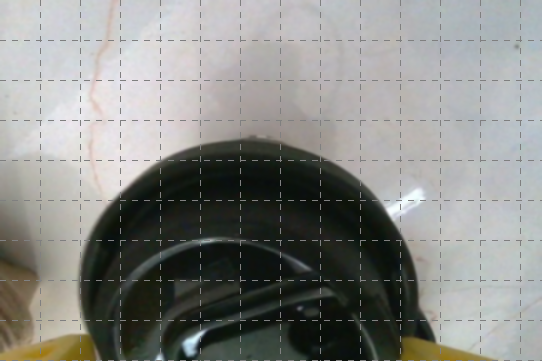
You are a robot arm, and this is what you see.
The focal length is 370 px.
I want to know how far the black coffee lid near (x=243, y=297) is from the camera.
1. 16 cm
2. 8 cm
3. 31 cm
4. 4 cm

2

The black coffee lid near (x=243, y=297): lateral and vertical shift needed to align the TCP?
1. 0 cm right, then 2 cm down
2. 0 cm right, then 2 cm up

2

